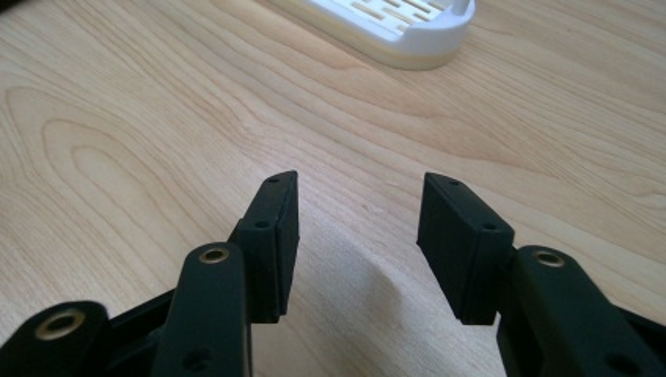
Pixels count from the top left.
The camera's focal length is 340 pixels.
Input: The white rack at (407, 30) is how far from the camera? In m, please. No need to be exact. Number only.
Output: 0.17
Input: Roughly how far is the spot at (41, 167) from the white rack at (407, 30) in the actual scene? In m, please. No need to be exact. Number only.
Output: 0.17
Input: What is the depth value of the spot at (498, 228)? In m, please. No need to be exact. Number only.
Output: 0.07
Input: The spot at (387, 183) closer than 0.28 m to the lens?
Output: Yep
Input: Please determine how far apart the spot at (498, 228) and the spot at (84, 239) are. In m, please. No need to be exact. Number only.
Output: 0.13
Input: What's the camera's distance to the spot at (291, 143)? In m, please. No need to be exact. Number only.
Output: 0.15
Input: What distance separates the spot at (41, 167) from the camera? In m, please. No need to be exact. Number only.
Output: 0.14
